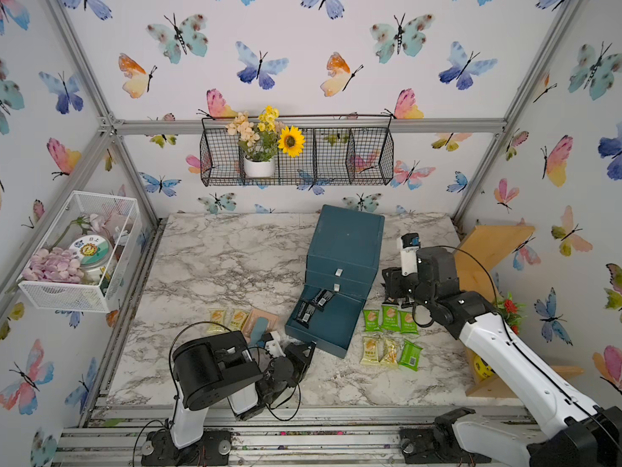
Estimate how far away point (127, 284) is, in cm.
109.7
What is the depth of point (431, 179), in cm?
113.1
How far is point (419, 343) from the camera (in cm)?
91.9
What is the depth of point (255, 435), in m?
0.782
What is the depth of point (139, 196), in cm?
114.5
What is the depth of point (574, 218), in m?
0.748
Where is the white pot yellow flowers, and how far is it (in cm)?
(263, 136), 86.9 cm
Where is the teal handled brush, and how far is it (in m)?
(260, 328), 0.934 m
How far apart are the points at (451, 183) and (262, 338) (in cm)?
86.0
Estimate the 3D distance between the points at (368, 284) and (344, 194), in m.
0.436
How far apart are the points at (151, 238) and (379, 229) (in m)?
0.860
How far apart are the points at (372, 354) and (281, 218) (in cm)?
60.7
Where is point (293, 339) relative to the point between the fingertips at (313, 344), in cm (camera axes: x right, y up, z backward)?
-5.6, 0.3, -3.8
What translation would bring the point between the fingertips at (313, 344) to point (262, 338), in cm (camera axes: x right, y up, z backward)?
-14.0, 2.5, 2.4
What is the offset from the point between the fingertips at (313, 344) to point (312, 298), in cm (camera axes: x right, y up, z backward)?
0.2, 11.5, -9.5
